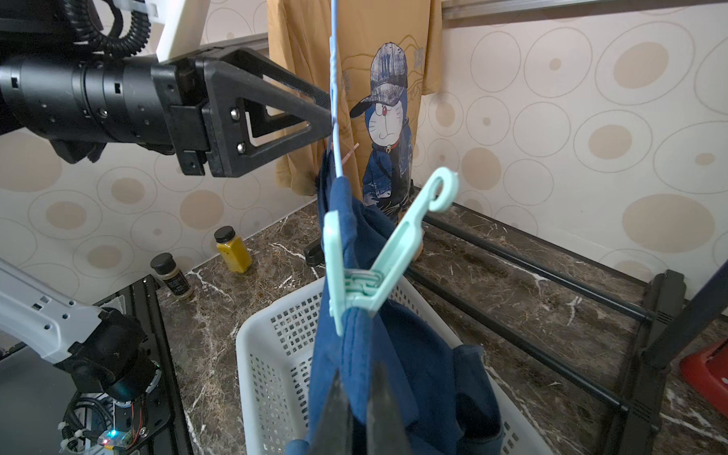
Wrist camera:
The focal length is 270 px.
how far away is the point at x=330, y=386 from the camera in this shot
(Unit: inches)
It's 3.3 inches away.
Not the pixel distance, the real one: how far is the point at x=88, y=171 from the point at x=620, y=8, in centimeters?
Looks like 97.0 centimeters.
